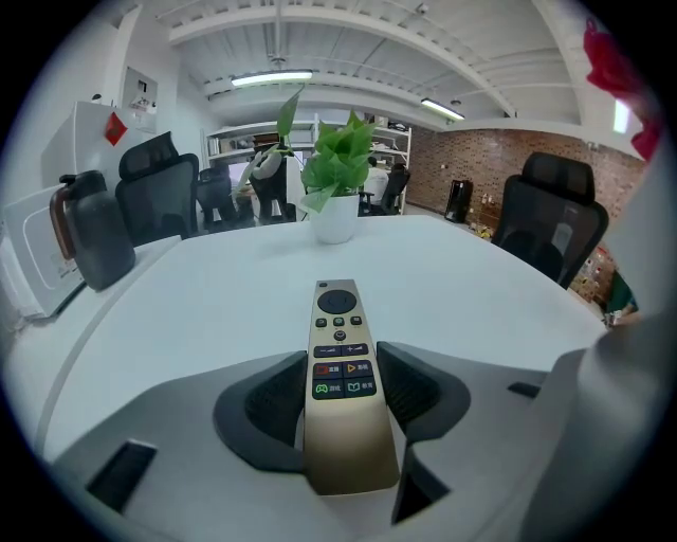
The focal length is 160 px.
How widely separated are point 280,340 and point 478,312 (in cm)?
20.3

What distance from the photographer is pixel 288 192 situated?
1.29 meters

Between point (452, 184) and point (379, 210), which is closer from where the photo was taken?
point (379, 210)

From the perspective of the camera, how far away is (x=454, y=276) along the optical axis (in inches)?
7.92

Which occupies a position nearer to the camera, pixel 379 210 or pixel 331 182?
pixel 331 182

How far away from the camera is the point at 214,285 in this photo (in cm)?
17.9

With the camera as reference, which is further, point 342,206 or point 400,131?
point 400,131

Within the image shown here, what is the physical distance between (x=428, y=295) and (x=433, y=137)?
592.4 centimetres

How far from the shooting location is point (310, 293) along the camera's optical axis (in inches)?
6.80

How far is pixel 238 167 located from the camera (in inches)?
73.60

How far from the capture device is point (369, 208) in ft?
7.96

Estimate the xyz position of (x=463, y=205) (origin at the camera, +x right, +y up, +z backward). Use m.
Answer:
(3.163, 1.626, -3.366)

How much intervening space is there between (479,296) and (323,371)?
7.97 inches

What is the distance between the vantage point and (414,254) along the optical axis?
0.850 ft

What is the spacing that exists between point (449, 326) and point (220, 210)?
2.20 metres

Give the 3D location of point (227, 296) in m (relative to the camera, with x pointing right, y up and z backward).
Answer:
(-0.132, -0.033, -0.162)

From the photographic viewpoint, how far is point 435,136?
353.1 centimetres

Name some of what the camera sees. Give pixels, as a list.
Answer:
- slim gold remote control (337, 318)
